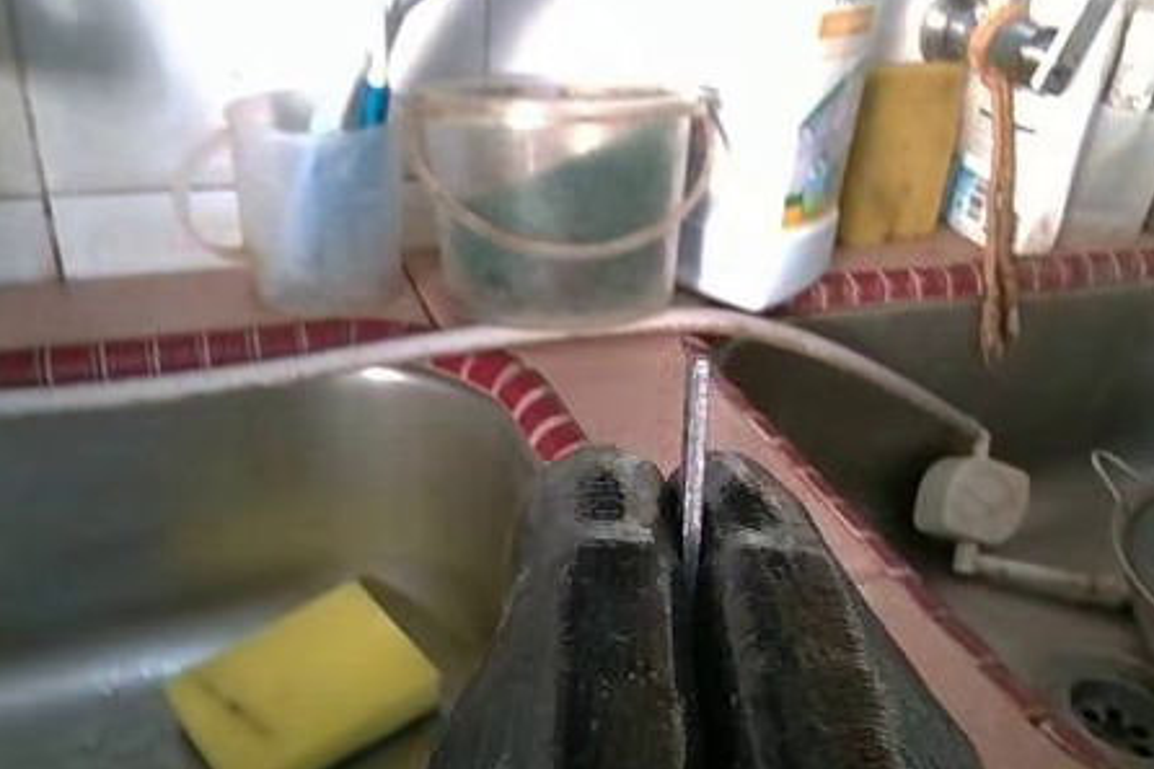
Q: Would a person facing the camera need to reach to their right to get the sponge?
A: Yes.
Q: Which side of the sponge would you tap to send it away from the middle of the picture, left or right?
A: Right.
